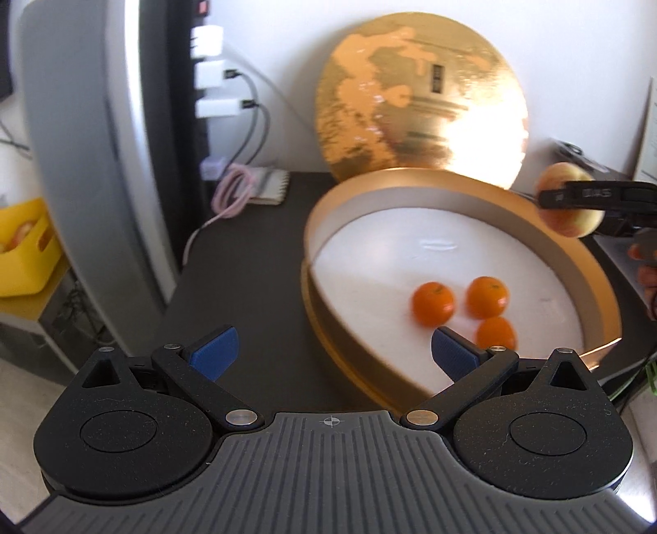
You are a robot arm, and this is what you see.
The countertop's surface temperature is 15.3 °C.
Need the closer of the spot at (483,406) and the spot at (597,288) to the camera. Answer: The spot at (483,406)
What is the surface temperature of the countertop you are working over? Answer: 15.3 °C
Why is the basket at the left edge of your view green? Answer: The basket at the left edge is yellow, not green.
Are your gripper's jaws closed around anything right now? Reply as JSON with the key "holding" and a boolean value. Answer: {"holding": false}
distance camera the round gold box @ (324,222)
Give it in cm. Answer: About 34.5 centimeters
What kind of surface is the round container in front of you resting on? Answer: A dark, flat countertop
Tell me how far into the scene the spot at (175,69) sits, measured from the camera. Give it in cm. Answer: About 31.9 centimeters
